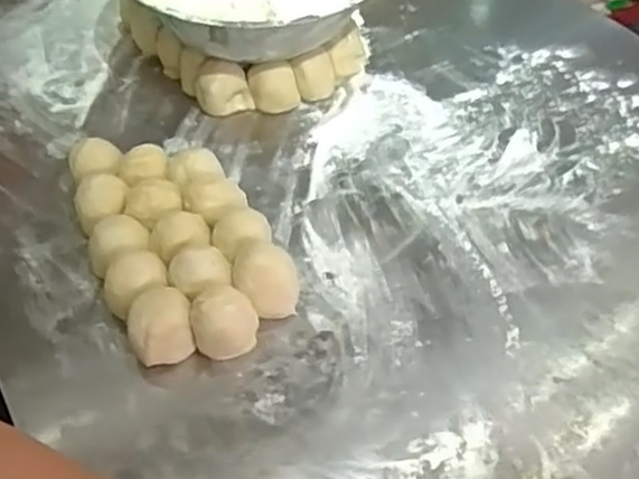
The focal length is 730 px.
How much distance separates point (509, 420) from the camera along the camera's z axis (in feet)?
1.783

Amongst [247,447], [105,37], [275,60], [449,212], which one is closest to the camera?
[247,447]

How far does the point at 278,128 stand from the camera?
787mm

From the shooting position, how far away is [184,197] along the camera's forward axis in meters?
0.635

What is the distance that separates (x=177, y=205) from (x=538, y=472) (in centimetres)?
35.8

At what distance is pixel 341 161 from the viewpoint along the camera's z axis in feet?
2.461

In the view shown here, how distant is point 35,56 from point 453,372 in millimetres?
622

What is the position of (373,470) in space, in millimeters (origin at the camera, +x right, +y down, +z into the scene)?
(37, 162, 509)

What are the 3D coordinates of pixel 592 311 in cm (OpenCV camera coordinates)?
(22.3, 6.0, 61.5)

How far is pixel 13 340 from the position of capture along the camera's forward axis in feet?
1.917

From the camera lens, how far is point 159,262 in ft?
1.931

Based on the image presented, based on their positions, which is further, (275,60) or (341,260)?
(275,60)

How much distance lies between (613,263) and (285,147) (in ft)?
1.084

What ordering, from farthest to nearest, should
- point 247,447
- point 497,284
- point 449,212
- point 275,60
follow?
point 275,60 → point 449,212 → point 497,284 → point 247,447

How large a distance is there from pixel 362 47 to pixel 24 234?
1.413 ft

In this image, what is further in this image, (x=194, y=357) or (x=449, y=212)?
(x=449, y=212)

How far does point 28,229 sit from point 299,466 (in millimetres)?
346

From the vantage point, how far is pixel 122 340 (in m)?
0.580

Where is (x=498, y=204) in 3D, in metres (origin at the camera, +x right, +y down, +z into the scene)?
(0.166, -0.032, 0.700)

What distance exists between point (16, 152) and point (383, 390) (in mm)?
463

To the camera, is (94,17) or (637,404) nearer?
(637,404)

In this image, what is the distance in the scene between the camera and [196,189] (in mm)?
633

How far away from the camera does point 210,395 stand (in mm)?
549
